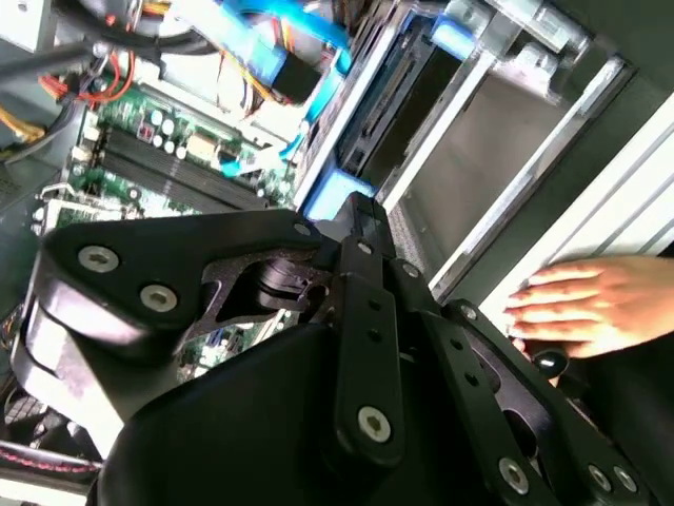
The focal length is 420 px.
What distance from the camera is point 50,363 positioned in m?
0.073

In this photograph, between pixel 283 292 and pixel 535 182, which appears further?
pixel 535 182

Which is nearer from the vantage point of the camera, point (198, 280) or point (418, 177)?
point (198, 280)

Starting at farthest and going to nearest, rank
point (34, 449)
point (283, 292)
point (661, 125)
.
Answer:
point (661, 125), point (34, 449), point (283, 292)

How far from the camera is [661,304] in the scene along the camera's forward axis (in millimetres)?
374

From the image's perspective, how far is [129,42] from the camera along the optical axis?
235mm

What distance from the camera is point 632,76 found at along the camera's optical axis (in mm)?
155

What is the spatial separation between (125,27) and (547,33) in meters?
0.221

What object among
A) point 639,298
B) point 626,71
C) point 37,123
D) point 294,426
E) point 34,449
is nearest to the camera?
point 294,426

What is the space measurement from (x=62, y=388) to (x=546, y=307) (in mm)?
415

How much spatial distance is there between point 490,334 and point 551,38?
4.44 inches

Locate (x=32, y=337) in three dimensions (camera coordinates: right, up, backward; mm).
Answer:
(-54, -16, -74)

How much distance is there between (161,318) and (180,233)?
2.6cm

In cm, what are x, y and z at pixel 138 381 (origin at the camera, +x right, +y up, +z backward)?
(-3.3, -2.2, -6.9)

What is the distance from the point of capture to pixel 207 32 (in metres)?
0.114

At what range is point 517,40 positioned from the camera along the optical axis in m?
0.166

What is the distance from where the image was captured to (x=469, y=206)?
249 millimetres

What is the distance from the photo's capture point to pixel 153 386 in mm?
70

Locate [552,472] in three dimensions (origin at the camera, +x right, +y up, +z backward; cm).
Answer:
(4.7, -4.8, -8.8)

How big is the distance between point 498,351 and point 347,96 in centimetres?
13.0

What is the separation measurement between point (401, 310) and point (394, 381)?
0.125 feet

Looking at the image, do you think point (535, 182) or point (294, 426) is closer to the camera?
point (294, 426)

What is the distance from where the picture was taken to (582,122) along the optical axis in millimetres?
167
